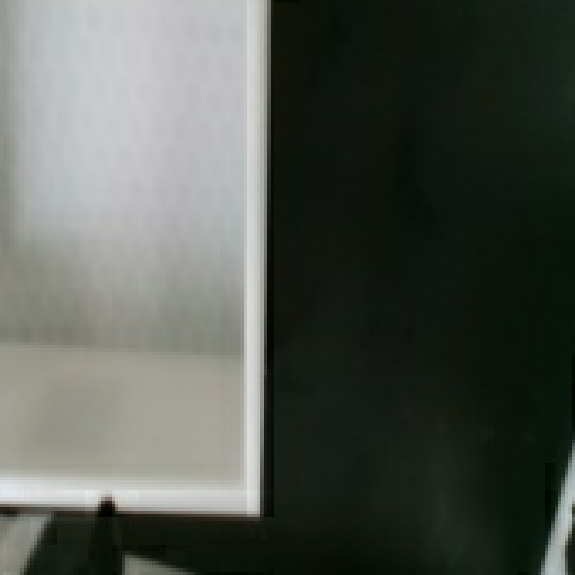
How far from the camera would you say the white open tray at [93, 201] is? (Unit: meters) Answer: Roughly 0.170 m from the viewpoint.
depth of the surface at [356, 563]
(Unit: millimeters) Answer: Its depth is about 205 mm.
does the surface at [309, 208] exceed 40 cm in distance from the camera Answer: no
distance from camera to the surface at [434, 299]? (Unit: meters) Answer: Somewhere near 0.180 m.
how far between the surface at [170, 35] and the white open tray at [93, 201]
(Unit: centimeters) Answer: Looks like 3.9 cm.
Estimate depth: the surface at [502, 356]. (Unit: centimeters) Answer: Around 18.5 cm.
